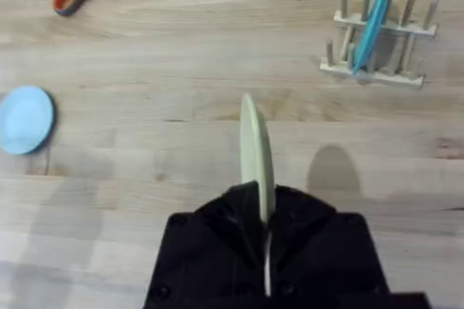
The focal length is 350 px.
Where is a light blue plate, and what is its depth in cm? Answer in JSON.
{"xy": [24, 119], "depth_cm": 56.9}
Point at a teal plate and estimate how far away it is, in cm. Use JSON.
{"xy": [371, 29], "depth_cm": 34.6}
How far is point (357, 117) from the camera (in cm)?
44.8
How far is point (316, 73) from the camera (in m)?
0.470
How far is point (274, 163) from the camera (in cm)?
46.4
